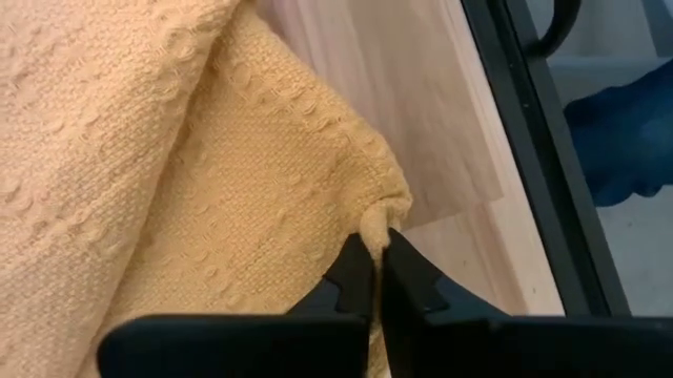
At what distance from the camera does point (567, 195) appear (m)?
approximately 0.104 meters

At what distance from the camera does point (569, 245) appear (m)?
approximately 0.105 meters

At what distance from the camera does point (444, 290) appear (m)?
approximately 0.069 meters

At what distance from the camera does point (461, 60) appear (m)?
approximately 0.103 meters

